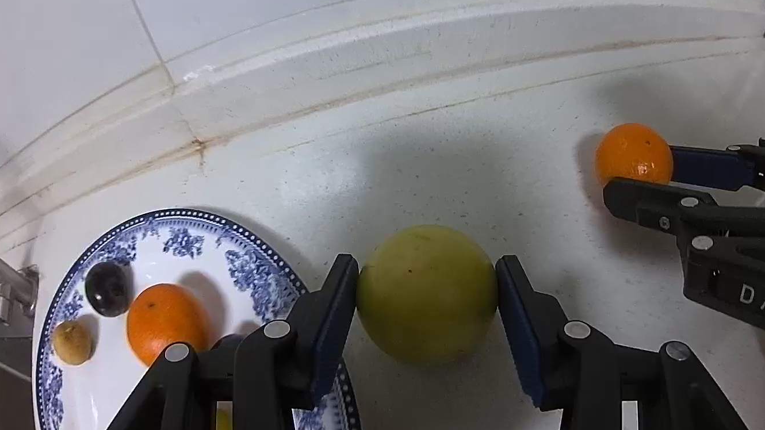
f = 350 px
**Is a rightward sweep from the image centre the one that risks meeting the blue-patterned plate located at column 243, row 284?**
no

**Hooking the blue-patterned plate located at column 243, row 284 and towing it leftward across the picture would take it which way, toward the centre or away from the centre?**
away from the centre

